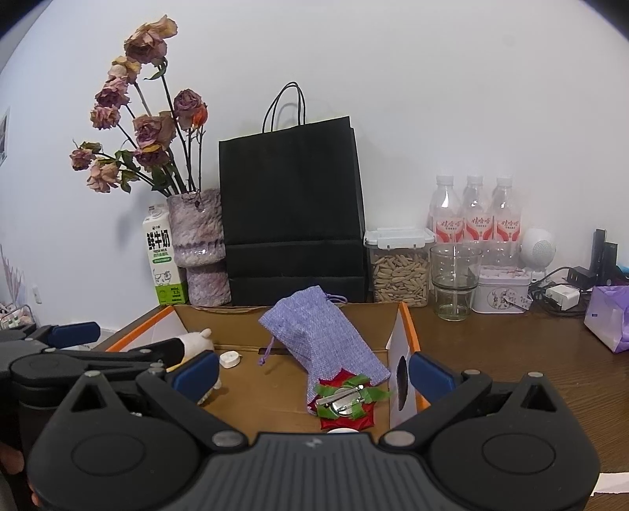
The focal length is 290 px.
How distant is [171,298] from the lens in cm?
62.2

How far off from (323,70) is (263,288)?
1.508 feet

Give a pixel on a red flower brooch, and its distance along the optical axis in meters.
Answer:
(345,401), 0.242 meters

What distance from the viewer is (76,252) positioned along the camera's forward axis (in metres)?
0.821

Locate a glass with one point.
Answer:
(454,278)

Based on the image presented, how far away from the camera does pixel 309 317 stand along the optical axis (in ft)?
1.041

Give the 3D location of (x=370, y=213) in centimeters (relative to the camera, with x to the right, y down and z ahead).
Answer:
(11.0, -13.9, 56.1)

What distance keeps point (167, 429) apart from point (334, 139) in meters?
0.456

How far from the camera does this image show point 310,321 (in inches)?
12.32

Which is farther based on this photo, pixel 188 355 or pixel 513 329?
pixel 513 329

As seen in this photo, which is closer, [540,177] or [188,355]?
[188,355]

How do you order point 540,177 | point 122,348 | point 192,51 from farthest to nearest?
point 192,51, point 540,177, point 122,348

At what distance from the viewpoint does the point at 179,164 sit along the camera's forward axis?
1.701 ft

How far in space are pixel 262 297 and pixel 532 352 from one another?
459mm

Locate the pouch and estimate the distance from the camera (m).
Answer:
(322, 337), 0.302 m

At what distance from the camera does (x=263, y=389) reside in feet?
1.041

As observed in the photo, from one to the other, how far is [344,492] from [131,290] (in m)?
0.943

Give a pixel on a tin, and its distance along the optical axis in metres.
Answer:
(501, 293), 0.414 metres

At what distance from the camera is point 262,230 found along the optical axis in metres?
0.506

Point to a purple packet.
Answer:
[607,318]

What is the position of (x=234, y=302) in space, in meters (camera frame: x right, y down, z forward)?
(-0.157, 0.036, 0.557)

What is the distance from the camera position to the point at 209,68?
520 millimetres
